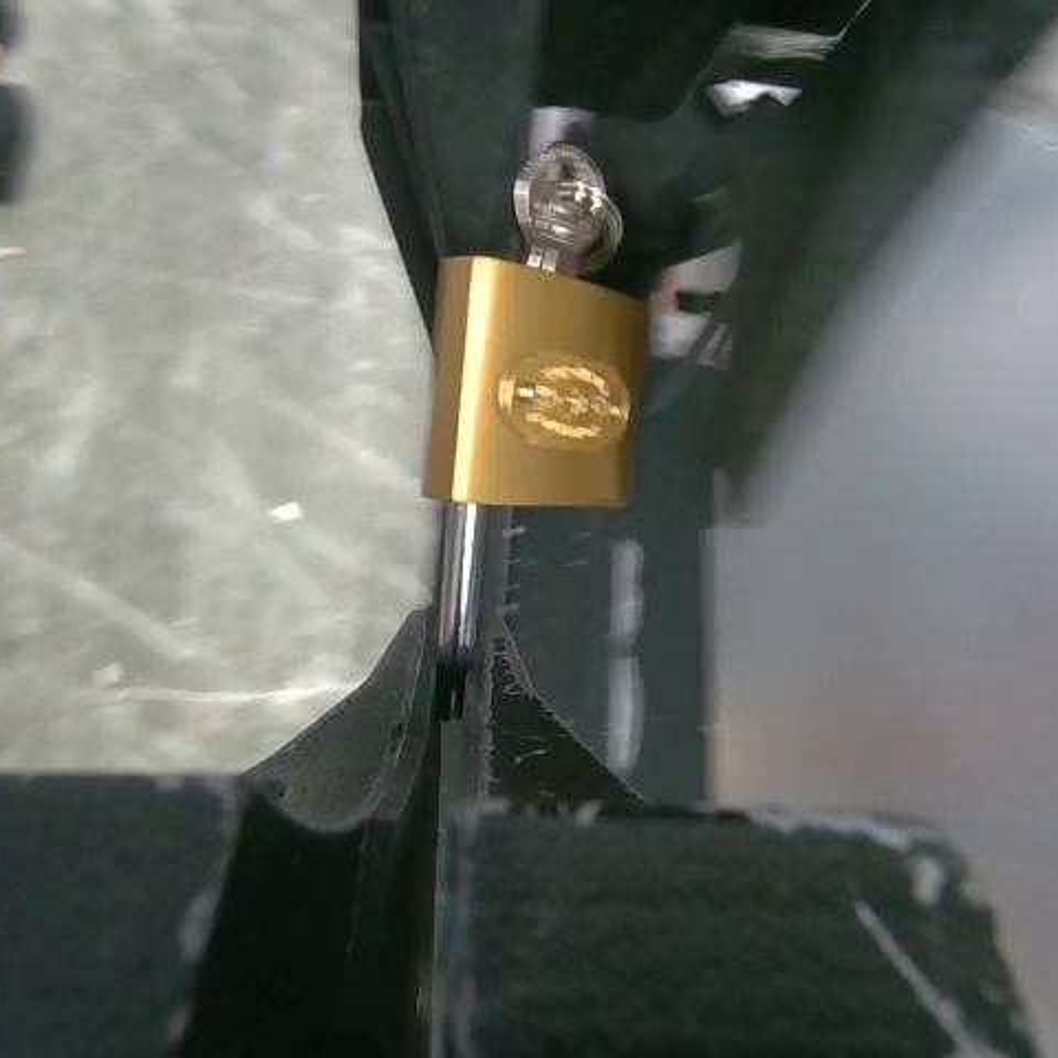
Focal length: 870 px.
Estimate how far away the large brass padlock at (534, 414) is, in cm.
11.2
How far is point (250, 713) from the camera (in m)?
0.378
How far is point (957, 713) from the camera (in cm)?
50.0
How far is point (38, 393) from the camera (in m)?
0.391
